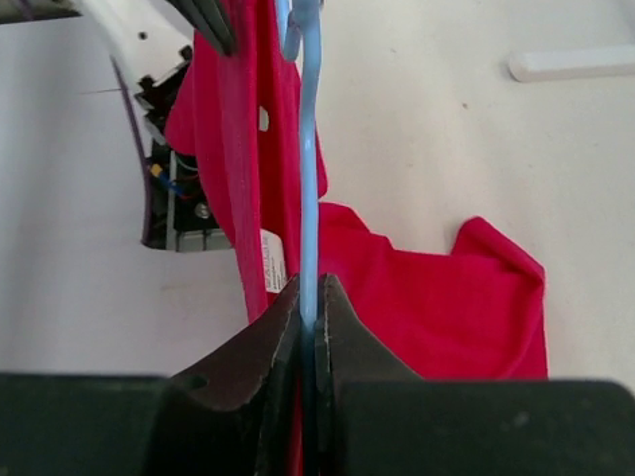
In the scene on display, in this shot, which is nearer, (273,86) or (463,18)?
(273,86)

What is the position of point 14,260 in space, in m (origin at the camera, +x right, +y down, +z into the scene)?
(-0.335, 0.024, 0.591)

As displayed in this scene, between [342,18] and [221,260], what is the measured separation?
1.191ft

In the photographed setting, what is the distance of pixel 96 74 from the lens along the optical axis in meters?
0.688

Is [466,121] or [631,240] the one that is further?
[466,121]

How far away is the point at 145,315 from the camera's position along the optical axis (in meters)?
0.548

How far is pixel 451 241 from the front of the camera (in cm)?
54.7

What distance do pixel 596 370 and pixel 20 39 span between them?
81.5 cm

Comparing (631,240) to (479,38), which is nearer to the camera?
(631,240)

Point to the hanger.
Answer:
[307,137]

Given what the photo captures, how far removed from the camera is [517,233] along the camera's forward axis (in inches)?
21.44

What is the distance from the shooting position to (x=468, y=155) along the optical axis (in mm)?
587

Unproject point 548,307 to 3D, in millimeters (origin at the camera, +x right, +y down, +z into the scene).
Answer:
(228, 68, 511)

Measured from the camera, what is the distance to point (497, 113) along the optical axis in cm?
60.6

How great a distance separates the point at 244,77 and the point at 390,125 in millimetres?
444

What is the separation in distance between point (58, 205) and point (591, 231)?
590mm

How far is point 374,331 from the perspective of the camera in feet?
1.622

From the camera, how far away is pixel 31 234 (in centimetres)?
60.3
